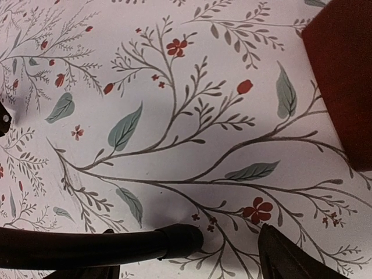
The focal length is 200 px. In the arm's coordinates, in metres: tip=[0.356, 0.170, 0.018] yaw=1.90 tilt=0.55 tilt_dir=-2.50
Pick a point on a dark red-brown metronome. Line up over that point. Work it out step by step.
Dark red-brown metronome: pixel (343, 76)
Going straight down, the gripper lands at: (189, 239)
Offset right in the picture ≈ 0.081 m
Offset up in the picture ≈ 0.079 m
Picture right, in the arm's axes = (cos(yaw), sin(yaw)) = (cos(1.90), sin(1.90)) = (-0.323, 0.946)
Picture up, in the arm's axes = (-sin(yaw), cos(yaw)) = (-0.946, -0.323)
Move = offset right × picture right + offset up × picture up = 0.081 × (-0.323, 0.946) + 0.079 × (-0.946, -0.323) = (-0.101, 0.051) m
Goal = tip + move = (0.356, 0.170) + (-0.101, 0.051) = (0.255, 0.221) m
Length of the move = √((-0.101)² + 0.051²) = 0.113 m
Lined up before the move (within 0.02 m)? 0.113 ≥ 0.02, so no
